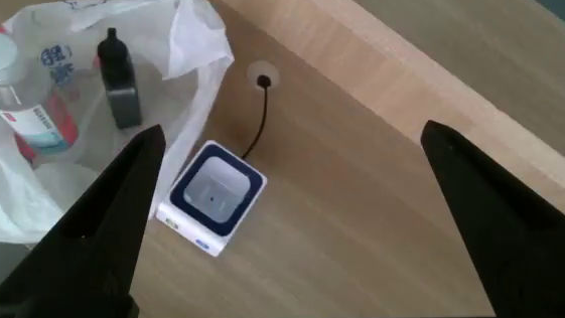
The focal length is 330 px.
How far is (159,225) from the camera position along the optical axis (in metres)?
0.409

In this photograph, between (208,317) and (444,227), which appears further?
(444,227)

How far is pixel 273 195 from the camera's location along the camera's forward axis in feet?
1.546

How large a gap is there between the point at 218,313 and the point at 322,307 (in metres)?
0.146

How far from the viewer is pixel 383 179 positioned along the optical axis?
53.9cm

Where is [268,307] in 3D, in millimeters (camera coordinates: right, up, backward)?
(-19, -192, -427)

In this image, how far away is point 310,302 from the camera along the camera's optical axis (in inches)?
17.76

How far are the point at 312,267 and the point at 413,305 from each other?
174mm

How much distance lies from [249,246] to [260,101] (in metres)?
0.222

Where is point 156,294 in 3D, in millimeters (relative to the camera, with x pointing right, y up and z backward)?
(-149, -160, -383)

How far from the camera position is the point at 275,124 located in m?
0.511

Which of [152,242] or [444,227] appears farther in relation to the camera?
[444,227]

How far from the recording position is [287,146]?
503 millimetres

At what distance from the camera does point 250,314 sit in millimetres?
416

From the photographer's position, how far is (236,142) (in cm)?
48.4

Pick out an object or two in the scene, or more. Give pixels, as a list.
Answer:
- scanner [213, 197]
- bag [5, 202]

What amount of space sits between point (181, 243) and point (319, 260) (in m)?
0.192
